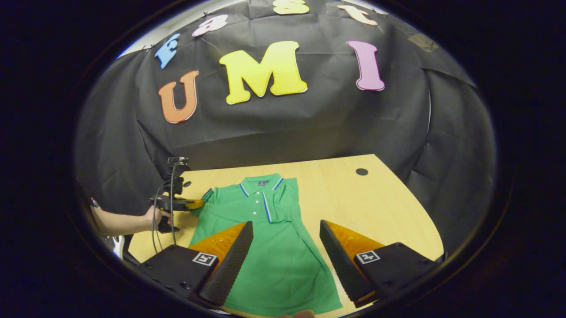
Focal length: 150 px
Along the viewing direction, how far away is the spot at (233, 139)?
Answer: around 62.2 centimeters
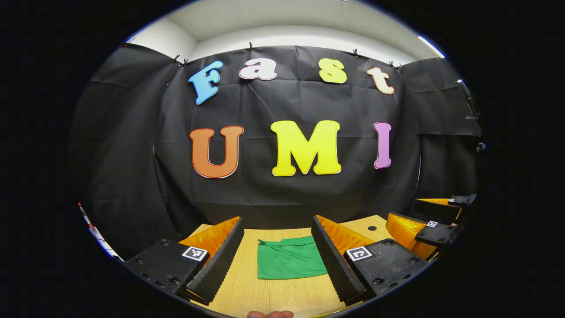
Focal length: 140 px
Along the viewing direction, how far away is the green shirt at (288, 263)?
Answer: around 38.0 centimeters
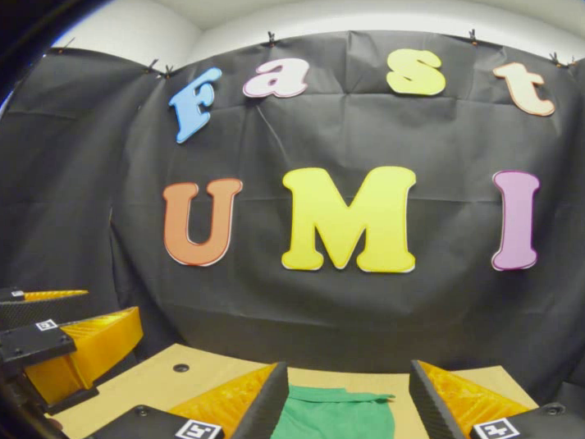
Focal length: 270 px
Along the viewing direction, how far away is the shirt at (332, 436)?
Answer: around 34.7 centimeters
